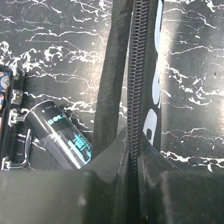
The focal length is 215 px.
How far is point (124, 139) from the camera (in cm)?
11.7
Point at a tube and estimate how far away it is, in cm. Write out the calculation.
Location: (60, 140)
Opposite edges: (45, 148), (72, 124)
Size in the image = sqrt((72 - 45)**2 + (148 - 124)**2) = 36 px
Physical size ~ 6.1 cm
Distance = focal length * physical size / size in the image = 215 * 6.1 / 36 = 36.4 cm
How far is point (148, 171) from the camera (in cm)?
7.6
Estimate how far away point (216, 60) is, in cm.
38.3
